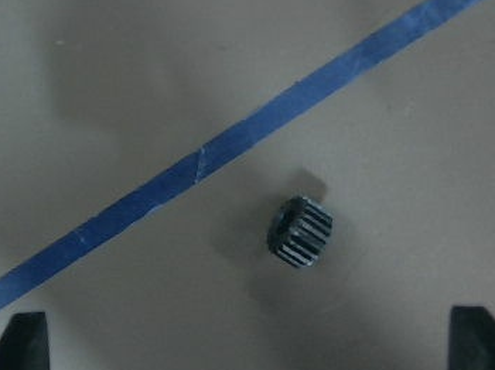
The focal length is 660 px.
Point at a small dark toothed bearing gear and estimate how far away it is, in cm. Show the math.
Location: (300, 226)
Edge pixels: (282, 260), (316, 204)
Size in the image = √((316 - 282)² + (260 - 204)²) = 66 px
Actual size ≈ 2.2 cm
Distance from the camera = focal length × actual size / size in the image = 660 × 2.2 / 66 = 22.0 cm
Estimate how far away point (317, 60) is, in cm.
21.5
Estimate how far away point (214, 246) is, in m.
0.229
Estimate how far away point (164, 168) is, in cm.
22.1
